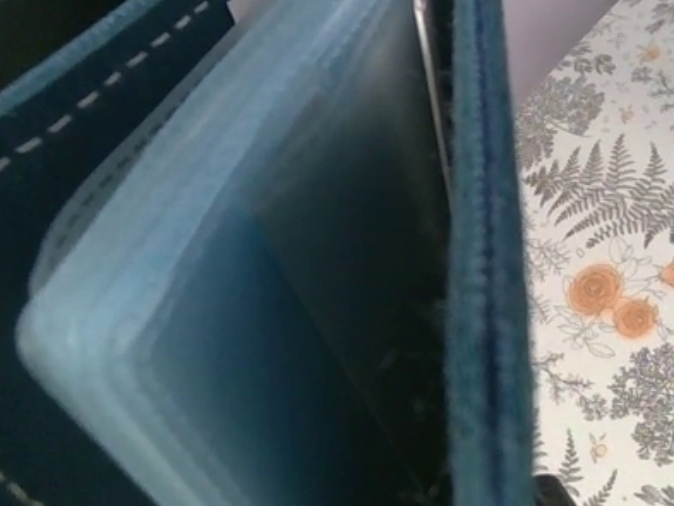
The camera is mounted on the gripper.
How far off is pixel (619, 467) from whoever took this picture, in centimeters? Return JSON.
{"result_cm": 41}

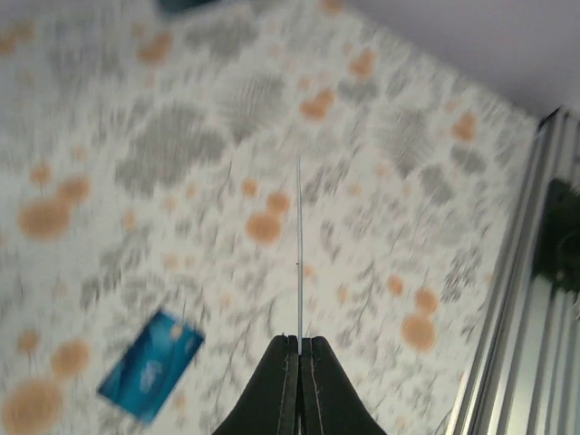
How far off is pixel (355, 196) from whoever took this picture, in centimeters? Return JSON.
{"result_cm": 50}

